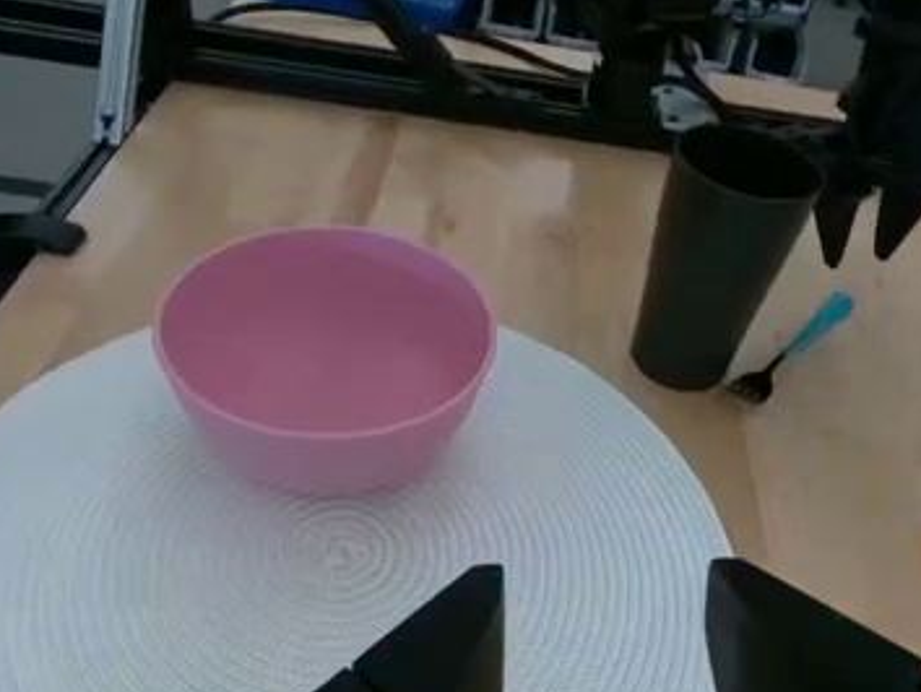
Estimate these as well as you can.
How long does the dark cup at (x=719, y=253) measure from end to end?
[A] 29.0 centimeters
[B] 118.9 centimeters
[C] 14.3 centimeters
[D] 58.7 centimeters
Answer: [C]
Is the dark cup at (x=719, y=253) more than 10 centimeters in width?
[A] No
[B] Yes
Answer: [A]
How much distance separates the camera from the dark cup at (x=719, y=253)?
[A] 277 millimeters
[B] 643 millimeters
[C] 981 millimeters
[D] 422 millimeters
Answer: [D]
